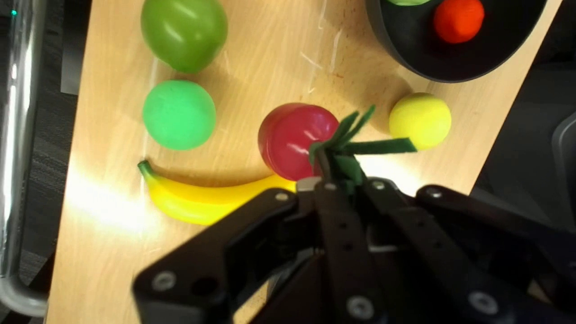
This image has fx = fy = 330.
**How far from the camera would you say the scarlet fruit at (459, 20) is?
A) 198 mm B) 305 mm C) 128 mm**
B

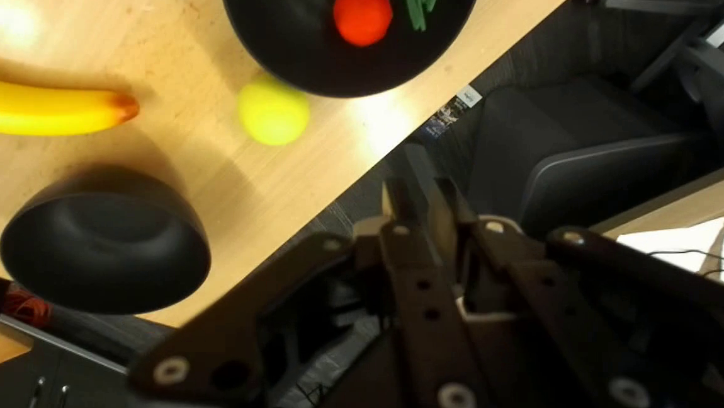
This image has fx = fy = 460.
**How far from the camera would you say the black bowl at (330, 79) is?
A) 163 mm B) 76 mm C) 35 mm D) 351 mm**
D

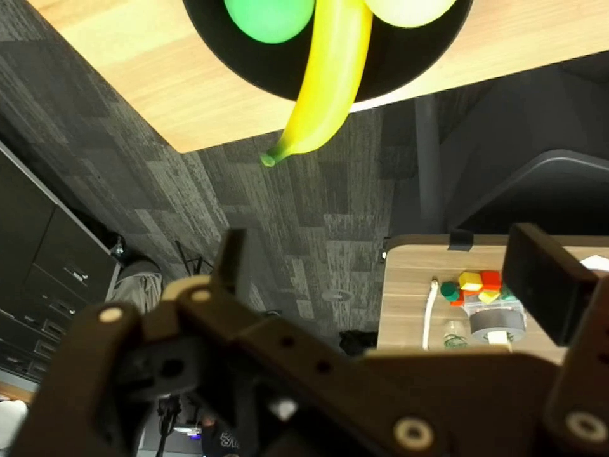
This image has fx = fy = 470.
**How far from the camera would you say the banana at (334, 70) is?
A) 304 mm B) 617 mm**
A

